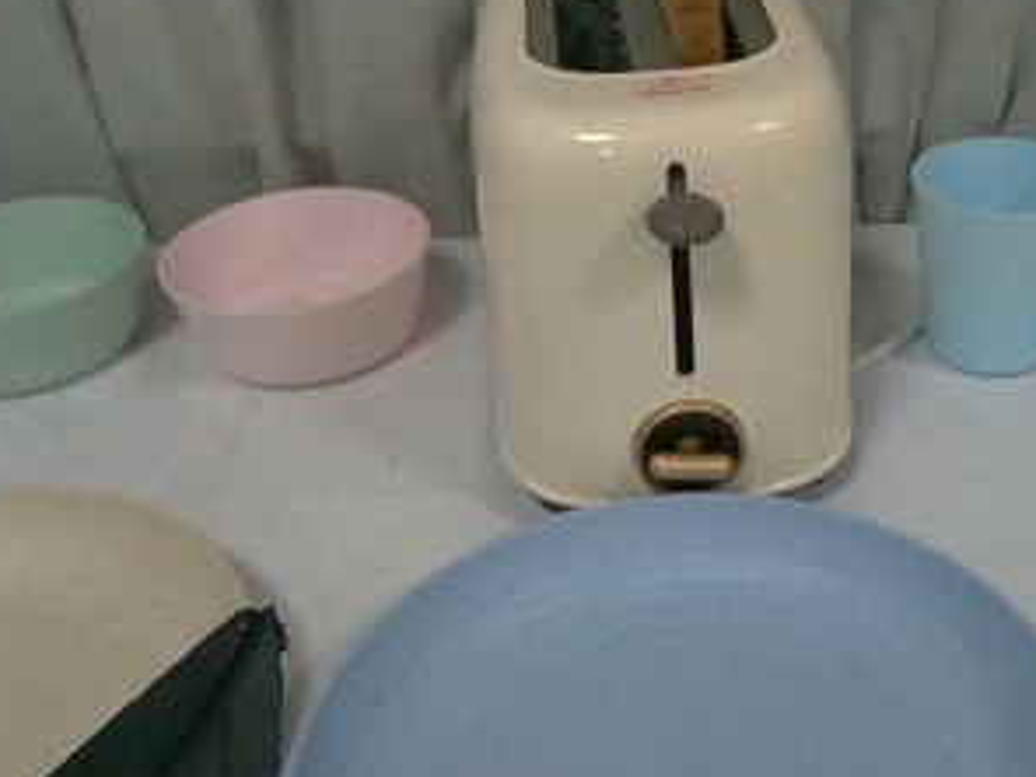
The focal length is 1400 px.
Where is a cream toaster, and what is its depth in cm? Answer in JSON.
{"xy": [663, 197], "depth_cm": 43.9}
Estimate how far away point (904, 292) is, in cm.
66.0
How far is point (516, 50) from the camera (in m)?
0.489
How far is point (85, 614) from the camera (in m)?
0.474
